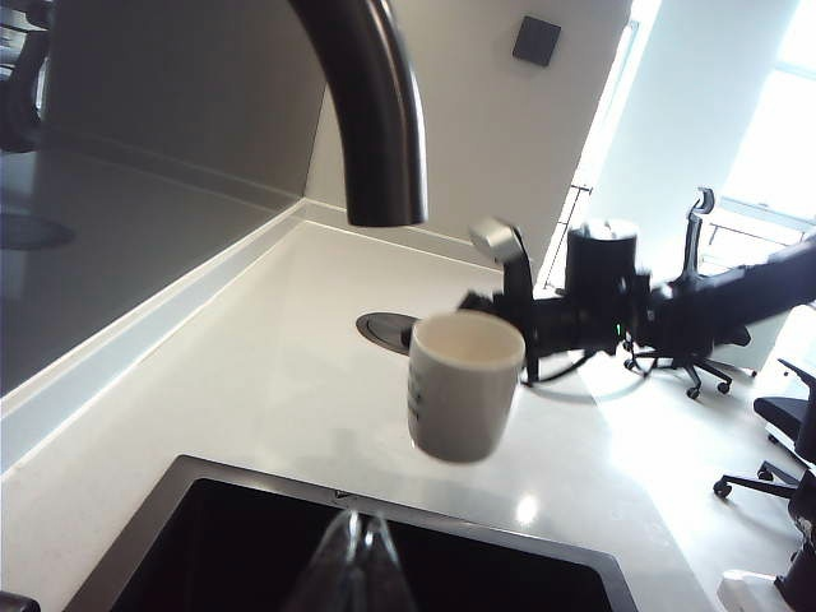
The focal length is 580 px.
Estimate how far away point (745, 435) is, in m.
2.785
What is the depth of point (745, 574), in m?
0.645
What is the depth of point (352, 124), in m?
0.158
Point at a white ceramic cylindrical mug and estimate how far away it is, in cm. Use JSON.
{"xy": [446, 426], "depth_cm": 43.1}
